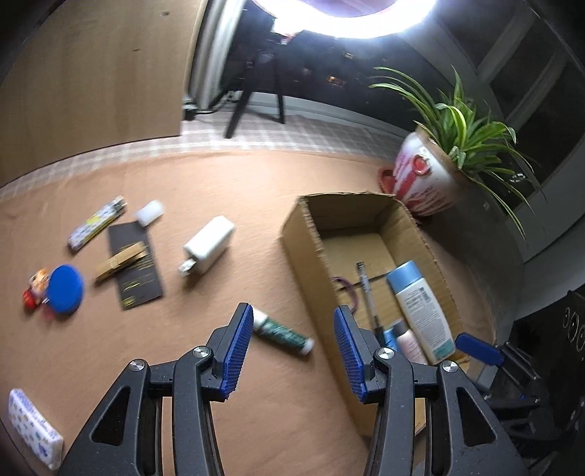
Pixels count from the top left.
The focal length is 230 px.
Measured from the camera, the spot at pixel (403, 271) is 26.8 centimetres away.
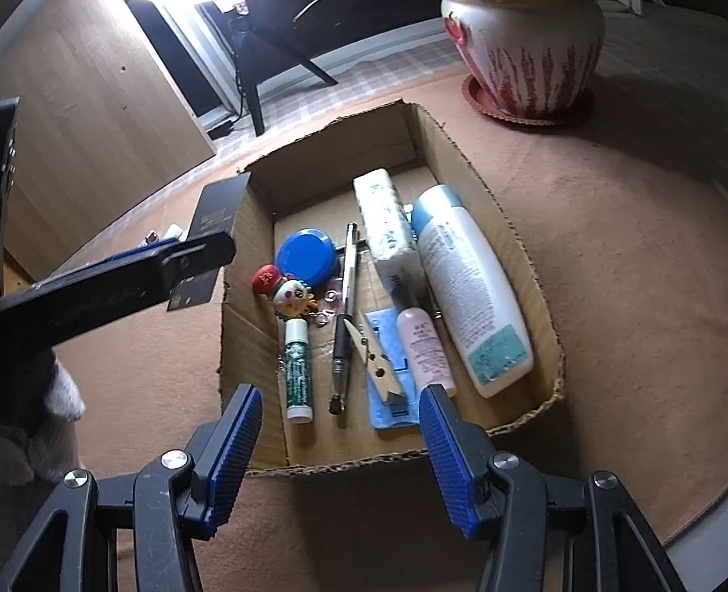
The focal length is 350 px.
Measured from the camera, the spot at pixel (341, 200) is 31.3 centimetres away.
